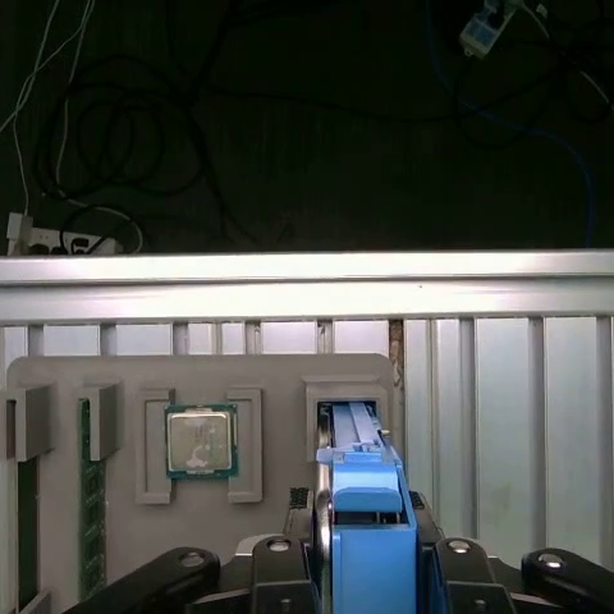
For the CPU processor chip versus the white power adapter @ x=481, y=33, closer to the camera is the CPU processor chip.
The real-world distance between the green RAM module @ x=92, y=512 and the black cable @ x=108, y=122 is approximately 108.5 cm.
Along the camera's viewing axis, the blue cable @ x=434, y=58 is 113.9 cm out.
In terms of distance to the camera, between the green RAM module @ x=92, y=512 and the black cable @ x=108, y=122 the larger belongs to the black cable.
